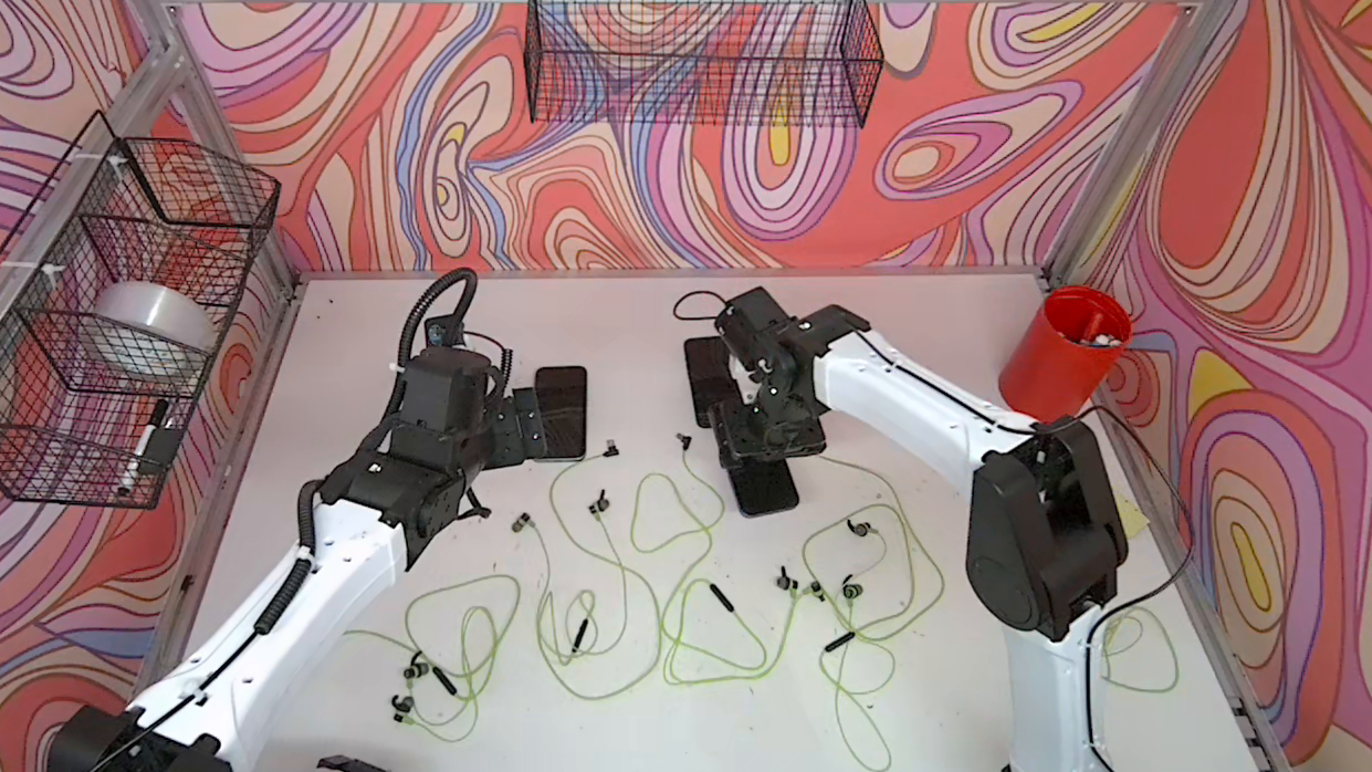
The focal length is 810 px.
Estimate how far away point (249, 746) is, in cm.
43.0
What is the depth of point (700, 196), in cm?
117.1
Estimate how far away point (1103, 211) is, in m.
1.148
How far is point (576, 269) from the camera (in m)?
1.267
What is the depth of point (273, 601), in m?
0.477
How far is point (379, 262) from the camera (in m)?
1.250
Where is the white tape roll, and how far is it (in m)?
(146, 323), 0.743 m
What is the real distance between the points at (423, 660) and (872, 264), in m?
0.861
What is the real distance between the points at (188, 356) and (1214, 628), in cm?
113.2
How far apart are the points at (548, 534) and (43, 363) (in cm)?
53.0
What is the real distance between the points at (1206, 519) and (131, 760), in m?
1.085
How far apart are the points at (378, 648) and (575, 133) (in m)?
0.680
